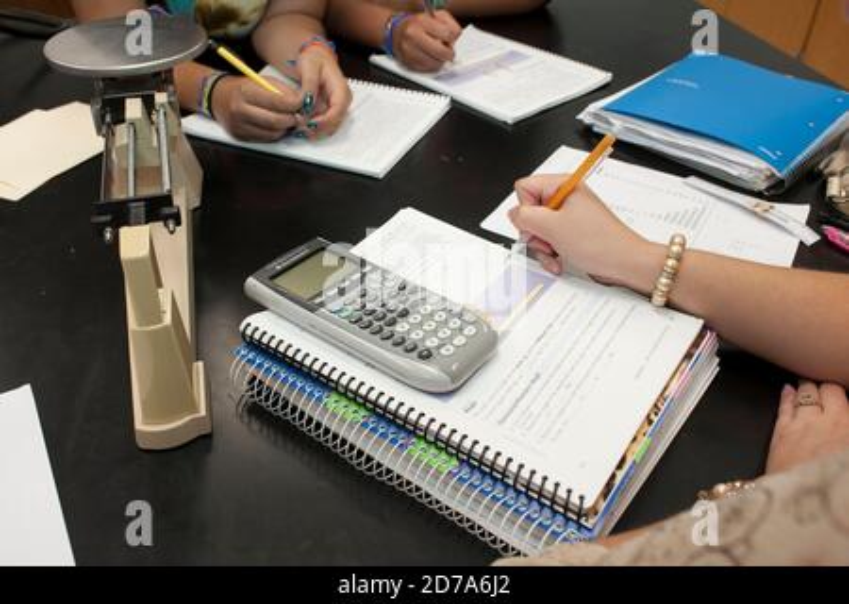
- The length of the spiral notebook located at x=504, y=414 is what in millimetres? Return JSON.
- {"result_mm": 306}
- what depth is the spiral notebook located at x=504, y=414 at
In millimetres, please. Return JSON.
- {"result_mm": 738}
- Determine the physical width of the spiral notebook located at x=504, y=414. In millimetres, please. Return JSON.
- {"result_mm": 194}
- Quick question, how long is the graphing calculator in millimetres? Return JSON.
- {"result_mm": 171}
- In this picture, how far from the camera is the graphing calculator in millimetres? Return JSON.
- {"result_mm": 785}
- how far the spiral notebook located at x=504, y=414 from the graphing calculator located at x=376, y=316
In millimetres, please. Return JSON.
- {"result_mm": 118}
